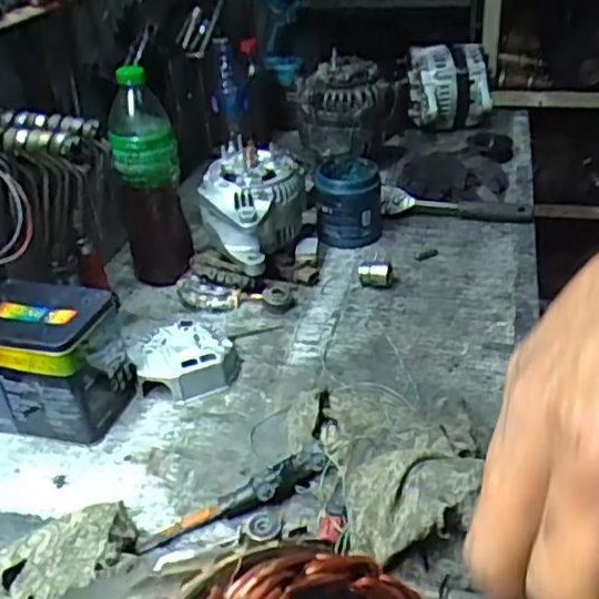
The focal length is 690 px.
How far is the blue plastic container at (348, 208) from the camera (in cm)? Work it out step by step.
Opposite edges: (349, 157), (349, 249)
Real span ≈ 13.2 cm
Span in pixels = 249 − 157 = 92 px
Depth = focal length × real span ÷ span in pixels = 690 × 13.2 ÷ 92 = 99.0 cm
